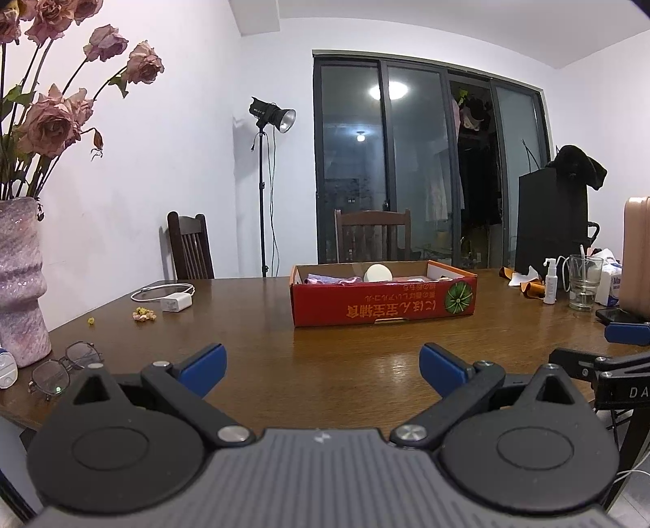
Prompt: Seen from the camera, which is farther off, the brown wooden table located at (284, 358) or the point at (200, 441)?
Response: That's the brown wooden table located at (284, 358).

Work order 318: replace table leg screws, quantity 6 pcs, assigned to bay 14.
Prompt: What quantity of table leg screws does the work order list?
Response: The work order lists 6 pcs of table leg screws.

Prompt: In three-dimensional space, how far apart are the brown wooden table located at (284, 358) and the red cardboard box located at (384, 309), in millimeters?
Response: Just about 189 millimeters.

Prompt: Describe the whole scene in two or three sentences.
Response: A dark brown wooden table stands in a white-walled room, with a red box, a pair of glasses, a white charger and cable, and a vase of dusty pink flowers on it. Behind it are wooden chairs, a lamp on a tall black stand and dark-framed sliding glass doors. Black gripper parts with blue pads fill the bottom of the view.

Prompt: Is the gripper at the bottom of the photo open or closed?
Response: The gripper is open, with a wide gap between its blue pads.

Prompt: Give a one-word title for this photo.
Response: Tabletop

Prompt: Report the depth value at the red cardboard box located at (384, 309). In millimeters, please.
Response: 480 millimeters from the camera.

